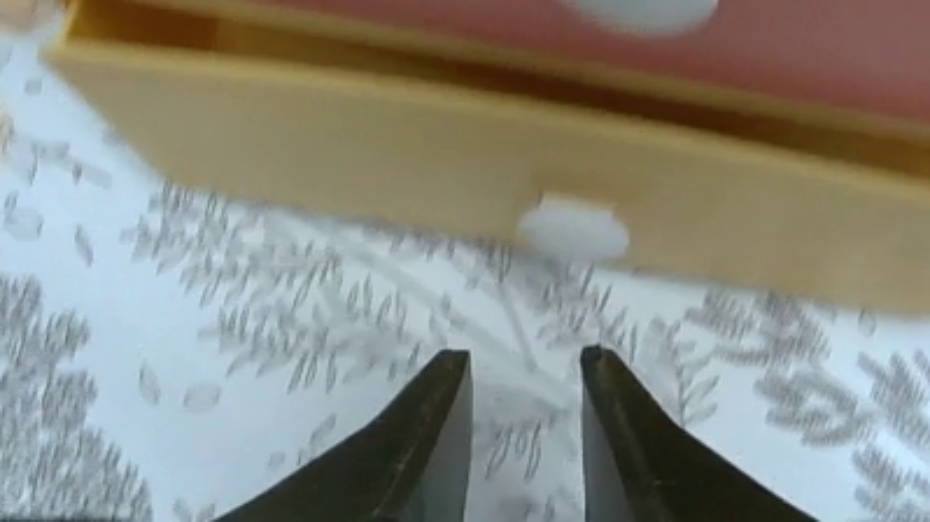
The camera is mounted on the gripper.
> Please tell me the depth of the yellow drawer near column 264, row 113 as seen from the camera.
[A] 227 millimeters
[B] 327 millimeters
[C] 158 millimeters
C
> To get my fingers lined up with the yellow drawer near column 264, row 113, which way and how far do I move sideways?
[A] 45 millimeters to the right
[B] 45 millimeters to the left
B
